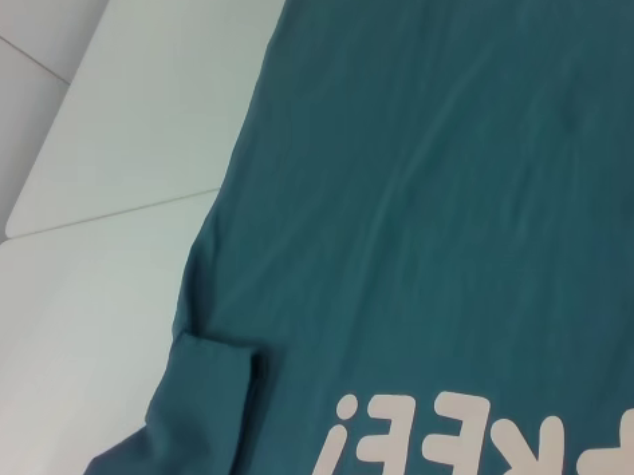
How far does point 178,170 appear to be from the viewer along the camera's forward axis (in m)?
0.68

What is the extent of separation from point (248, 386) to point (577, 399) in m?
0.21

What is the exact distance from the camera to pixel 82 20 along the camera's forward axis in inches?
39.43

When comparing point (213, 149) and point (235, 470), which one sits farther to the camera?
point (213, 149)

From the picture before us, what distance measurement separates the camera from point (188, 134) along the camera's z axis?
69.2 centimetres

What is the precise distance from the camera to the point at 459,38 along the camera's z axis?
0.50 meters

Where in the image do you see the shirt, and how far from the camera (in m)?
(510,154), 0.425 m

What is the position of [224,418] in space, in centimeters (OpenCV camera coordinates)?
(-5.3, 10.3, 47.1)

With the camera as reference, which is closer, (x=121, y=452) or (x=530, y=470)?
(x=530, y=470)

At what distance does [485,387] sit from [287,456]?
0.12 meters

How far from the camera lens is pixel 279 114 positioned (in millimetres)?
605

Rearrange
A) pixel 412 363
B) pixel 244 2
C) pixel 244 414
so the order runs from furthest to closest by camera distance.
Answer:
pixel 244 2, pixel 244 414, pixel 412 363

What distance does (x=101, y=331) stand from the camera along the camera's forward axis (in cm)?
63.5

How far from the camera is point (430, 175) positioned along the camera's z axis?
0.46 metres

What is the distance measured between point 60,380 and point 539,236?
410mm

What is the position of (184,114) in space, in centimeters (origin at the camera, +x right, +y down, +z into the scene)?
(-11.7, -10.9, 71.7)

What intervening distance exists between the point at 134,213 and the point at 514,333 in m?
0.41

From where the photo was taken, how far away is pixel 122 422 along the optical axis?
0.56 m
